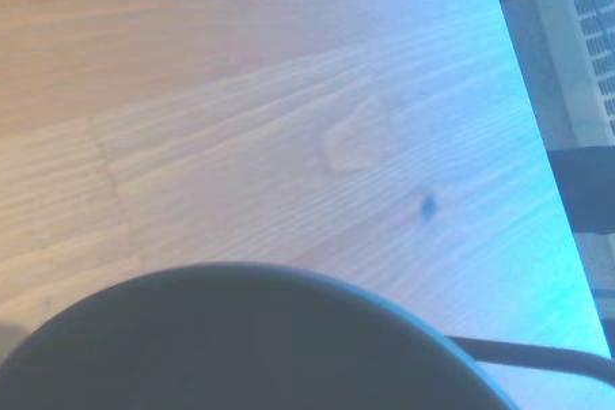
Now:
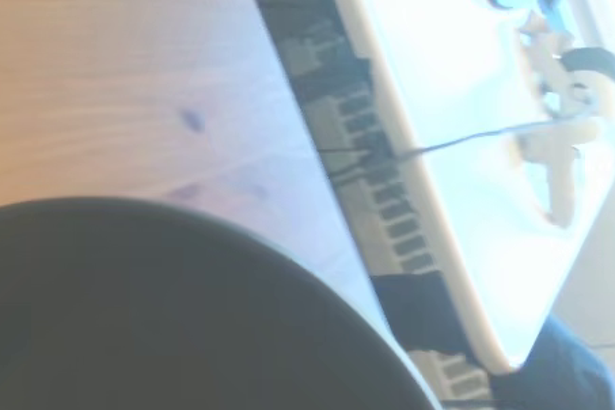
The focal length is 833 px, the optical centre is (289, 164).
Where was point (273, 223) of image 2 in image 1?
[397, 8]
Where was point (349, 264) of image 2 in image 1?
[512, 80]
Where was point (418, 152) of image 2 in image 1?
out of view
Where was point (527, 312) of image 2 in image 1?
out of view
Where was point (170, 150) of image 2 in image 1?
out of view
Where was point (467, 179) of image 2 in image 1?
out of view
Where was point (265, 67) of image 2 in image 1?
out of view
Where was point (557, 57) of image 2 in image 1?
out of view
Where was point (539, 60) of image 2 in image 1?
out of view
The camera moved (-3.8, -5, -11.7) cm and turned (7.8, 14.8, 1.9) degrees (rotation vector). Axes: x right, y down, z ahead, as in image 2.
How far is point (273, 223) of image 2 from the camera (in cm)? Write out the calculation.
In image 1: (397, 8)
Lens distortion: small
Corrected for the turn = (397, 8) rotated by (-7.8, -14.8, -1.9) degrees = (177, 124)
Disparity in y = 124 - 223 = -99 px
Pixels from centre = 124 - 164 = -40 px
Depth = (focal length · move down - pixels from centre · move ahead) / disparity = (833 · (-5) - (-40) · (-11.7)) / (-99) = (-4165 - 468) / (-99) = -4633 / (-99) = 46.8 cm
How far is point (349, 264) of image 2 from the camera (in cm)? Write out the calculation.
In image 1: (512, 80)
Lens distortion: small
Corrected for the turn = (512, 80) rotated by (-7.8, -14.8, -1.9) degrees = (290, 192)
Disparity in y = 192 - 264 = -72 px
Pixels from centre = 192 - 164 = 28 px
Depth = (focal length · move down - pixels from centre · move ahead) / disparity = (833 · (-5) - 28 · (-11.7)) / (-72) = (-4165 - (-327.6)) / (-72) = -3837.4 / (-72) = 53.3 cm
